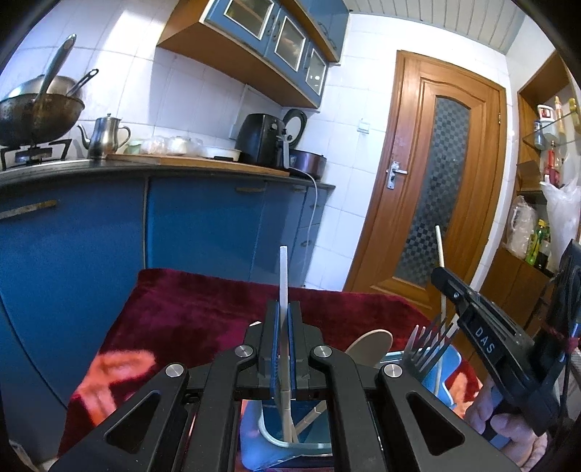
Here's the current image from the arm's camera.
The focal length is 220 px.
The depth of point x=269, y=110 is 133.9 centimetres.
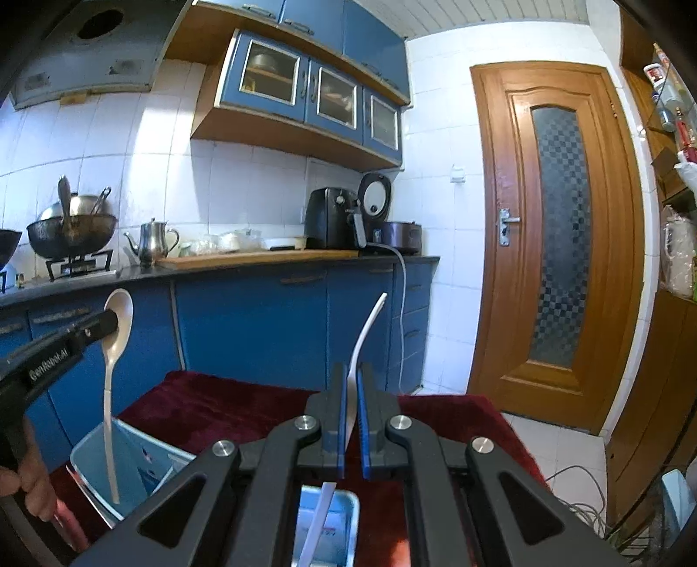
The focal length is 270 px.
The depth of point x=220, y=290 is 57.8 centimetres.
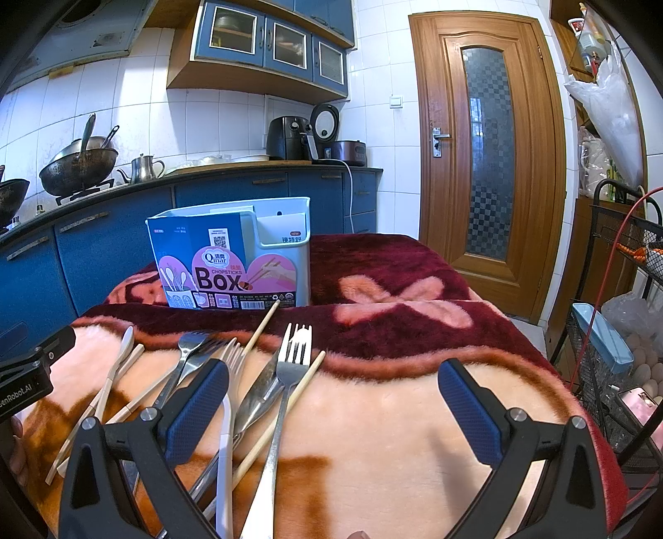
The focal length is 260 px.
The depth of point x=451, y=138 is 111.0 centimetres.
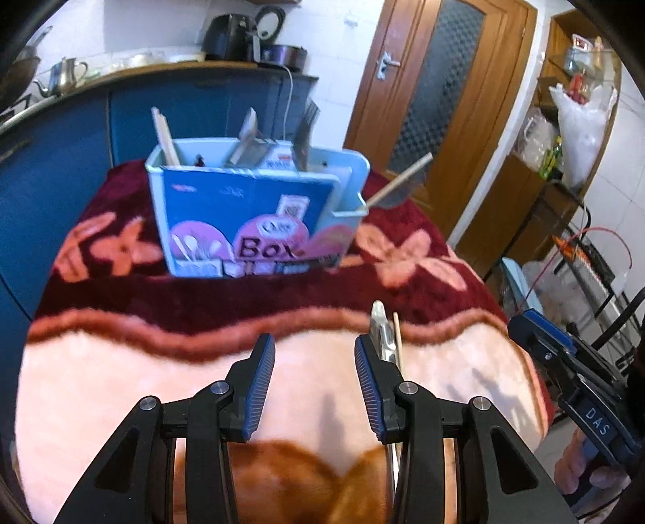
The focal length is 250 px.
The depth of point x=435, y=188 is 134.5 centimetres.
